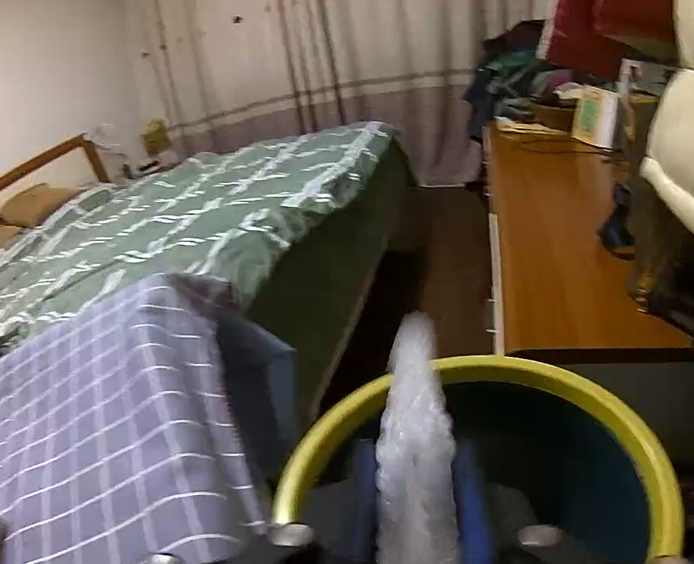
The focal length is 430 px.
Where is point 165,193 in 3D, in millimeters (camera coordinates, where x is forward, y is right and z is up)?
(1792, -817, 413)

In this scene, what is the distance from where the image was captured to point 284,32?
2.60m

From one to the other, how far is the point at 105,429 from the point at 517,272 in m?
0.60

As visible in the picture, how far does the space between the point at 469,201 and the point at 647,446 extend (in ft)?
8.36

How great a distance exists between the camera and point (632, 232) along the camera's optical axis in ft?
1.89

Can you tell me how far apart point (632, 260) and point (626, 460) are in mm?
513

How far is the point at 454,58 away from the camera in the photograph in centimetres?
242.1

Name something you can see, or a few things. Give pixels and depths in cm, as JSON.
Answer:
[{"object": "yellow-rimmed bin", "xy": [650, 436], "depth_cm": 20.5}, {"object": "white plastic wrapper", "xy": [418, 493], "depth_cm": 9.7}]

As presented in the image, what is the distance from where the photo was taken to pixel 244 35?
2.66 m

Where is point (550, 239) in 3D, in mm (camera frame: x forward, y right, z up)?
(726, 365, 87)

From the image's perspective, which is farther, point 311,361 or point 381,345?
point 381,345

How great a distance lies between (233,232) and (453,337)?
0.90 meters

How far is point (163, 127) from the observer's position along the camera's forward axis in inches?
122.12

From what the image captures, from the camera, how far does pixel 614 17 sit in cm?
33.6

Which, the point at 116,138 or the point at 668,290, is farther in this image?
the point at 116,138

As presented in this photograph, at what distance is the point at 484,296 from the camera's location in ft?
5.58

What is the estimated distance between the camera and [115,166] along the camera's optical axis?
293.5 centimetres

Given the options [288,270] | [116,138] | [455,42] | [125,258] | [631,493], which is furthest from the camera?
[116,138]
